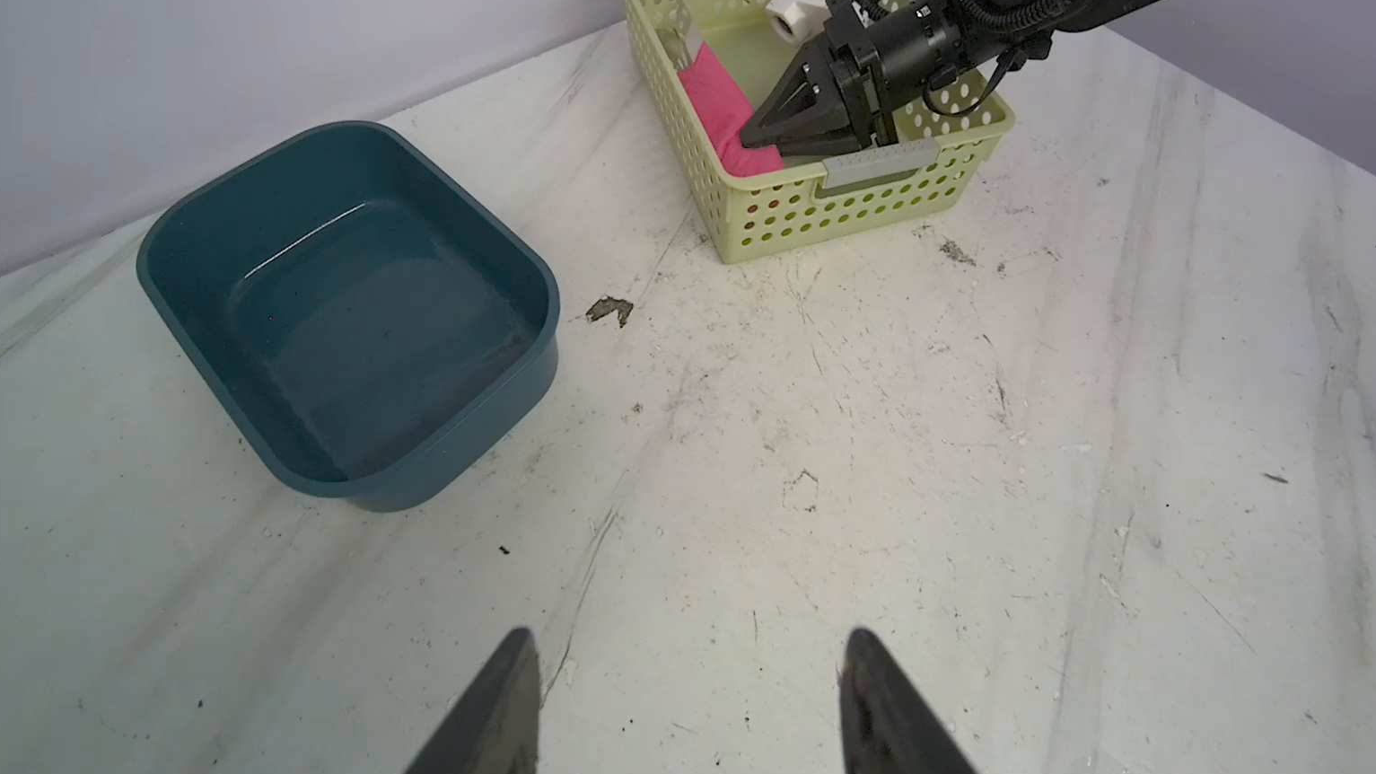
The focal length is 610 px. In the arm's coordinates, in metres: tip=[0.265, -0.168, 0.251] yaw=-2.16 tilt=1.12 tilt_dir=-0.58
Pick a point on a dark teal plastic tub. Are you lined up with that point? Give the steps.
Dark teal plastic tub: pixel (457, 457)
Where the gripper would land if it went straight down: (694, 768)
Error right in the picture: about -0.125 m
Error up in the picture: about 0.127 m
Picture right, in the arm's axes = (cos(yaw), sin(yaw)) = (cos(-2.16), sin(-2.16)) = (-0.556, -0.831)
Picture up, in the arm's axes = (-sin(yaw), cos(yaw)) = (0.831, -0.556)
Move = error right * picture right + error up * picture up = -0.125 * (-0.556, -0.831) + 0.127 * (0.831, -0.556) = (0.175, 0.033) m
Target = tip + move = (0.265, -0.168) + (0.175, 0.033) = (0.440, -0.135) m
Distance to move = sqrt(0.175^2 + 0.033^2) = 0.178 m
Lined up (within 0.02 m)? 0.178 >= 0.02, so no
